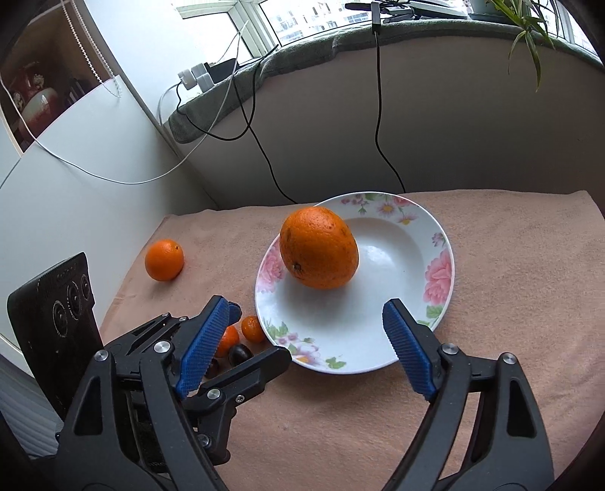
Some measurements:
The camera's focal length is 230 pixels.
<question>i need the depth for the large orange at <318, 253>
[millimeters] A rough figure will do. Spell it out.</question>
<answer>one hundred seventy-three millimetres</answer>
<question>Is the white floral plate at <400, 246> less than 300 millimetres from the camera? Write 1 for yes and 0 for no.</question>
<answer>1</answer>
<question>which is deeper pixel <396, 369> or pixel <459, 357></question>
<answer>pixel <396, 369></answer>
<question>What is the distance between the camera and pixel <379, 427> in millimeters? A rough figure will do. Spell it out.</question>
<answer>one hundred twenty-two millimetres</answer>
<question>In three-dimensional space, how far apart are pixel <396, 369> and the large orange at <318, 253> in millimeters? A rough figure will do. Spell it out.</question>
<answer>one hundred ten millimetres</answer>
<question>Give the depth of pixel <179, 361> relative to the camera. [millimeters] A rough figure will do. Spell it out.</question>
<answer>sixty-three millimetres</answer>
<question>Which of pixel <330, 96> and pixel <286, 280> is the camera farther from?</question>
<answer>pixel <330, 96></answer>
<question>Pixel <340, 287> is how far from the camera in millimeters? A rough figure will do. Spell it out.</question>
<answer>two hundred twelve millimetres</answer>
